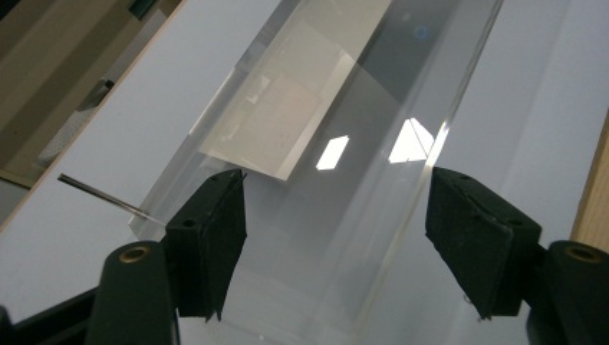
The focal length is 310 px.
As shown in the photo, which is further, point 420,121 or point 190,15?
point 190,15

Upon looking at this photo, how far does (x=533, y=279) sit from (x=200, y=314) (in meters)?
0.075

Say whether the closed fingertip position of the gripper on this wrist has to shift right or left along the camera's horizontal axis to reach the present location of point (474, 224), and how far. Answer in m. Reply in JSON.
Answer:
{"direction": "right", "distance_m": 0.033}

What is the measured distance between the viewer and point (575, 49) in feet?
0.619

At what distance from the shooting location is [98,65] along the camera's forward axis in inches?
49.54

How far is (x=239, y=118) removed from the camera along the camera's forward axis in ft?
0.911

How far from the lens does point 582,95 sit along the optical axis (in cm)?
17.3

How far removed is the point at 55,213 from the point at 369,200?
353 mm

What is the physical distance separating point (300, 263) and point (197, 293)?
122mm

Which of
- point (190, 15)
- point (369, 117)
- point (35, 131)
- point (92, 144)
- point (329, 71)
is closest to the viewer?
point (369, 117)

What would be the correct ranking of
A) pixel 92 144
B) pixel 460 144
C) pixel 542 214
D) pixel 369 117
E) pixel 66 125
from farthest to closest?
pixel 66 125, pixel 92 144, pixel 369 117, pixel 460 144, pixel 542 214

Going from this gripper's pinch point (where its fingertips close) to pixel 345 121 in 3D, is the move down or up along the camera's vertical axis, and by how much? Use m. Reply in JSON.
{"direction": "up", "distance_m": 0.044}

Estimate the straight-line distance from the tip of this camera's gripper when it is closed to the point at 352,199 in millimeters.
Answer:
83

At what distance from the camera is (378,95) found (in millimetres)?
223

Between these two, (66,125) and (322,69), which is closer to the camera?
(322,69)

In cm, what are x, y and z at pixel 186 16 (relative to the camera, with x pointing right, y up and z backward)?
(-16.8, 22.0, -43.7)

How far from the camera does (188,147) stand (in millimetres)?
291

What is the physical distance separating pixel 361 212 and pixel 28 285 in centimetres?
33.6

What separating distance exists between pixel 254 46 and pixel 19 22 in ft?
4.049

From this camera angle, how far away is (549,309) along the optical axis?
0.060 meters

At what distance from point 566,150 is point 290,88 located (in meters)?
0.192

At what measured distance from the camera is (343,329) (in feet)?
0.527

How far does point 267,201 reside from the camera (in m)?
0.220

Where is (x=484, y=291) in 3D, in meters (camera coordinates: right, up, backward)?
(0.043, -0.028, -0.074)

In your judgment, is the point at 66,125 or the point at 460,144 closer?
the point at 460,144

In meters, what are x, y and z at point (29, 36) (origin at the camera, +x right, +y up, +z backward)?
(-0.960, 0.474, -1.080)

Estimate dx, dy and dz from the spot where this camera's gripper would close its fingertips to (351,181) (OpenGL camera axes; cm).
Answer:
(2.0, 0.2, -8.6)
